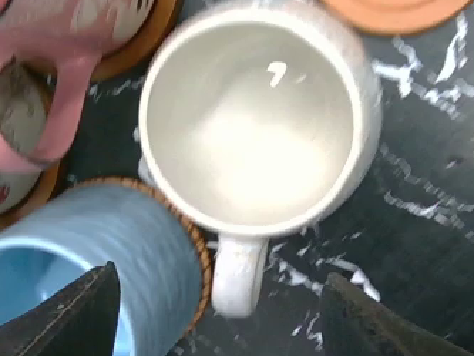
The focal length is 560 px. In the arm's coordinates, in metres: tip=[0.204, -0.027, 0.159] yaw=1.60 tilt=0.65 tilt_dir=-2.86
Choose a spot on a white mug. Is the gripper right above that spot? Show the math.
White mug: pixel (259, 148)
Where the gripper would land: (248, 229)
Error right in the picture ≈ 0.000 m
Error up in the picture ≈ 0.026 m
Picture right, in the arm's axes = (cos(yaw), sin(yaw)) = (cos(1.60), sin(1.60)) = (-0.029, 1.000)
Picture up, in the arm's axes = (-sin(yaw), cos(yaw)) = (-1.000, -0.029)
Move = error right · picture right + error up · picture up = 0.000 · (-0.029, 1.000) + 0.026 · (-1.000, -0.029) = (-0.026, -0.001) m
New position = tip + move = (0.204, -0.027) + (-0.026, -0.001) = (0.178, -0.028) m
Distance to move = √((-0.026)² + (-0.001)²) = 0.026 m
Lined up (within 0.02 m)? 0.026 ≥ 0.02, so no
